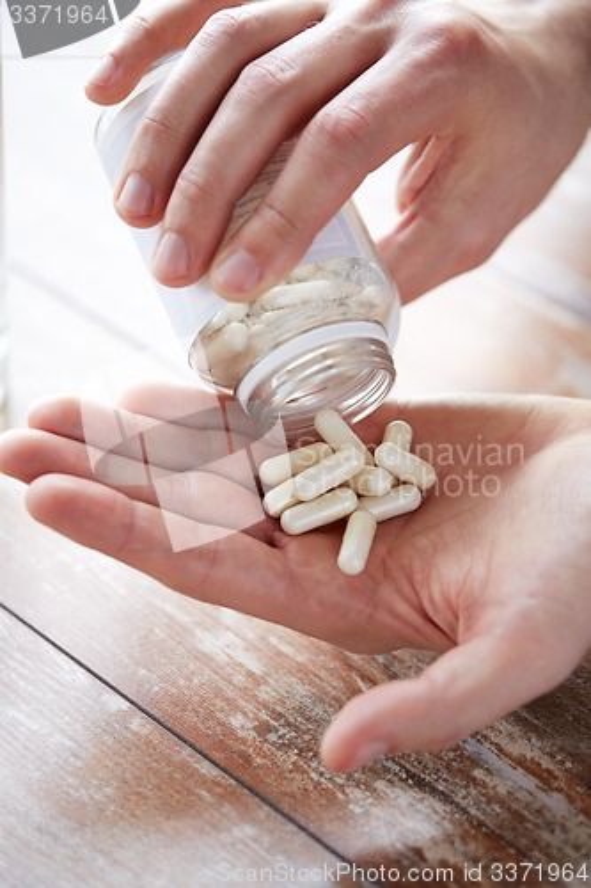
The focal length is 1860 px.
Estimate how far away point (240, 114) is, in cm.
49.0
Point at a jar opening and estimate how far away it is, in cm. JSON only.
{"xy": [322, 382], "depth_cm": 53.2}
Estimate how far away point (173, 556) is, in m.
0.47
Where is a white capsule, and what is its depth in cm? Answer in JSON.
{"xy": [320, 512], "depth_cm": 50.6}
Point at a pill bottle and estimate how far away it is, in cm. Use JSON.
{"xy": [291, 317], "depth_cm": 49.5}
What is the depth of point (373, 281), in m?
0.51
